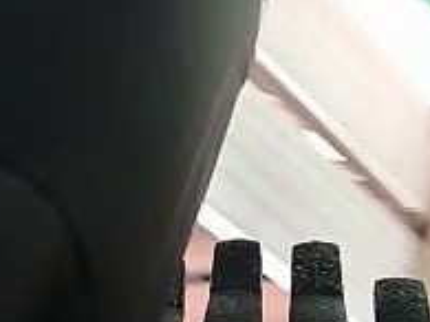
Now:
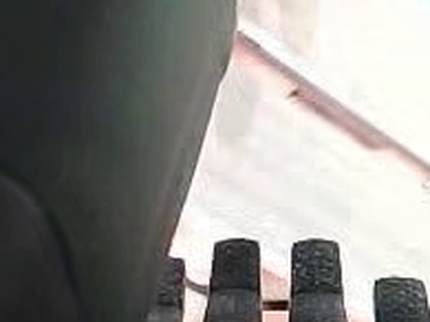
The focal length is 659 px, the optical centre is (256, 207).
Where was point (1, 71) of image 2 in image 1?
on the gripper
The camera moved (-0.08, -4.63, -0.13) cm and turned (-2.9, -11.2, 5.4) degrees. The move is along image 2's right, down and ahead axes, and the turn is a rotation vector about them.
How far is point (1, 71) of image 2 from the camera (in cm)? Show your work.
Same point in image 1: it moves with the camera, so can't triangulate
Estimated depth ~ 5.5 cm
